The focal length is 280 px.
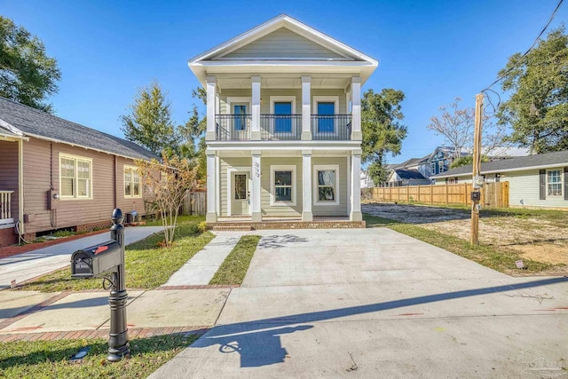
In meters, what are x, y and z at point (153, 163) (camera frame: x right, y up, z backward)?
(-3.84, 0.76, -8.22)

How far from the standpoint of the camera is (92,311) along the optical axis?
3.89 meters

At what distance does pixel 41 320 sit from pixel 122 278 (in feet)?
6.21

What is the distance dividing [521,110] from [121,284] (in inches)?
1443

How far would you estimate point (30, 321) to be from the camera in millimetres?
3600

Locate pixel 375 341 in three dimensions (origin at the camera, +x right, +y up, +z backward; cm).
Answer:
(101, -166, -307)

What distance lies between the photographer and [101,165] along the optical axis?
41.4ft

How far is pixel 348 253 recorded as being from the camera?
7188 millimetres

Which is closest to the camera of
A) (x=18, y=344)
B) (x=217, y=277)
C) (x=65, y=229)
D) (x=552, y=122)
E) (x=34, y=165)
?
(x=18, y=344)

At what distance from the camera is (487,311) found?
379 centimetres

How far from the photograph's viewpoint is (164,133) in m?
26.3

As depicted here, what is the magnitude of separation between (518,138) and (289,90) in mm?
28121

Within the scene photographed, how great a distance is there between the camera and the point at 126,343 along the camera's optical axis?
277 centimetres

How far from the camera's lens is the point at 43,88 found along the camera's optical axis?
78.2 feet

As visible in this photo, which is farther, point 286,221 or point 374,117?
point 374,117

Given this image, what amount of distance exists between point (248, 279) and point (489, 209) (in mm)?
20228

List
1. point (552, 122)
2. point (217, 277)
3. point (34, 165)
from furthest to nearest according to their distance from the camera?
point (552, 122)
point (34, 165)
point (217, 277)

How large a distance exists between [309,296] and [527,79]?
3449 cm

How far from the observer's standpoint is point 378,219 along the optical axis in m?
14.3

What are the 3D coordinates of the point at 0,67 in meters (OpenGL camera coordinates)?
(-21.72, 9.31, -21.44)

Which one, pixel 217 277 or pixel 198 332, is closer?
pixel 198 332

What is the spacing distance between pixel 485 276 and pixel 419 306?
2.22 m

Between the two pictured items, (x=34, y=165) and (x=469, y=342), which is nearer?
(x=469, y=342)
